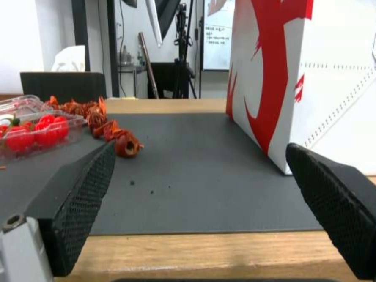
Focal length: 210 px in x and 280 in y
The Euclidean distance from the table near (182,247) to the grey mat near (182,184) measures 7.9 centimeters.
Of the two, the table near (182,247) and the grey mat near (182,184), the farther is the grey mat.
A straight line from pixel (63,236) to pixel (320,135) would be 25.7 centimeters long.
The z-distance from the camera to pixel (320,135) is 23.6 centimeters.
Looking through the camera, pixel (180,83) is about 223.6 centimeters away.
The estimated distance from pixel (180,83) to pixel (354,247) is 221.9 centimeters.
